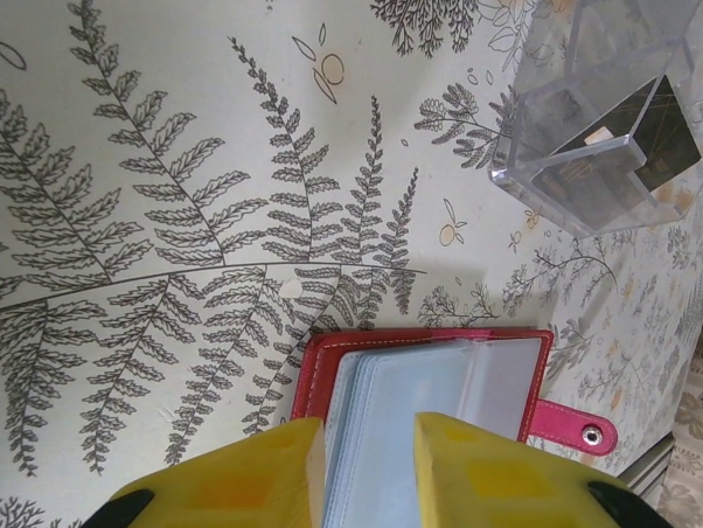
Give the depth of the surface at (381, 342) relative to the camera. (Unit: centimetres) Approximately 14.6 centimetres
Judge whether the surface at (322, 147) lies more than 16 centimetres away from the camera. No
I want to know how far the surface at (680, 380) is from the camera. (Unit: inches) Approximately 22.1 inches
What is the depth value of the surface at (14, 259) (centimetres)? Approximately 8.1 centimetres
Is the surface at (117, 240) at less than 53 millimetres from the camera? No
